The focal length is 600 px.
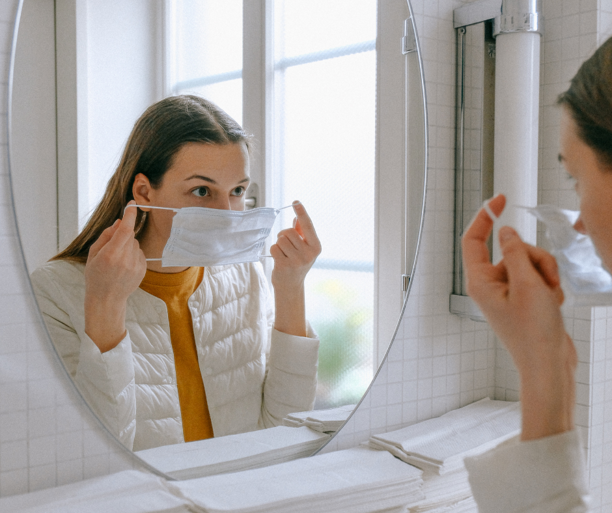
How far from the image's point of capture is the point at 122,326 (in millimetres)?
664

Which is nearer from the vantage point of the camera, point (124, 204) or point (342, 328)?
point (124, 204)

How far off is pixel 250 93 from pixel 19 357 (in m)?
0.39

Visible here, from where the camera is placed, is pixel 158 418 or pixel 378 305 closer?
pixel 158 418

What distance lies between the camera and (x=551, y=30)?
607 millimetres

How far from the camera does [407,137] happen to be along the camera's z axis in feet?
2.91

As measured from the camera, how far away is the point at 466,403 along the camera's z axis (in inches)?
37.6

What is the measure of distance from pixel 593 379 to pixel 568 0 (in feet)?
1.29

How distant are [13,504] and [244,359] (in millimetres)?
290

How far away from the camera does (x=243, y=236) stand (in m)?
0.71

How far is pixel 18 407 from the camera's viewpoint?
64 centimetres

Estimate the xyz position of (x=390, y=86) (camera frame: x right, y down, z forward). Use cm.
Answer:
(12, -24, 86)

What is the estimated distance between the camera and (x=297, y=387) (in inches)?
31.4

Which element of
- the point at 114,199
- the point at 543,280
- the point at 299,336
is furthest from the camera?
the point at 299,336

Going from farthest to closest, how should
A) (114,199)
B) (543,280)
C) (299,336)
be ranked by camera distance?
(299,336)
(114,199)
(543,280)

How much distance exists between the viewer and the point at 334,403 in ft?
2.81

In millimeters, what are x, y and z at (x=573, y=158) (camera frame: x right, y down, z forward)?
(221, -81, 498)

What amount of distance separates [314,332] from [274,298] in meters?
0.08

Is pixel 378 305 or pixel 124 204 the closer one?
pixel 124 204

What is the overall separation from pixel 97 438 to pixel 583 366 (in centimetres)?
54

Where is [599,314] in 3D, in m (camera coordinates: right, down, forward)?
(0.33, 0.07, 0.68)

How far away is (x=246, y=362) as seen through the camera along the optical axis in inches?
29.8

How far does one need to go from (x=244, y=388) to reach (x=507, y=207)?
1.28ft
